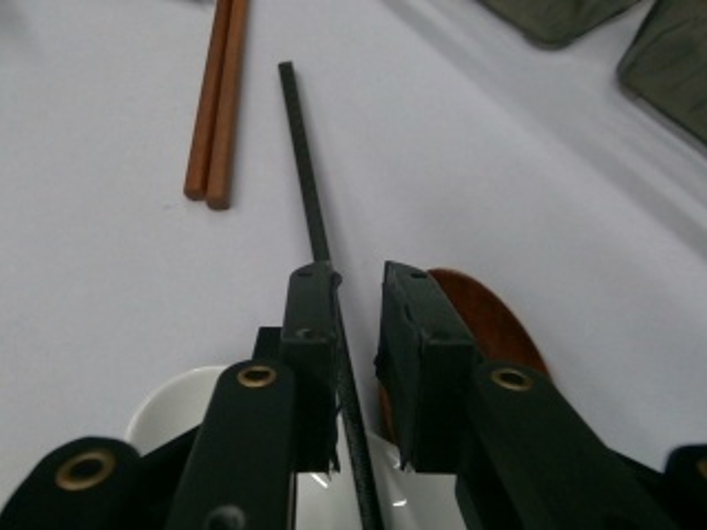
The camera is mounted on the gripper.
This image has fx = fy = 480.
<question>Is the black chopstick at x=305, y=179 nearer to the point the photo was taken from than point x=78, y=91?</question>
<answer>Yes</answer>
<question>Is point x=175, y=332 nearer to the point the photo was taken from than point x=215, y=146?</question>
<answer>Yes</answer>
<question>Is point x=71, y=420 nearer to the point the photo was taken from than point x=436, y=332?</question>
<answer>No</answer>
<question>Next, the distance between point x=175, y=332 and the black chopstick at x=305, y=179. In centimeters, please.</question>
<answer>6.6</answer>
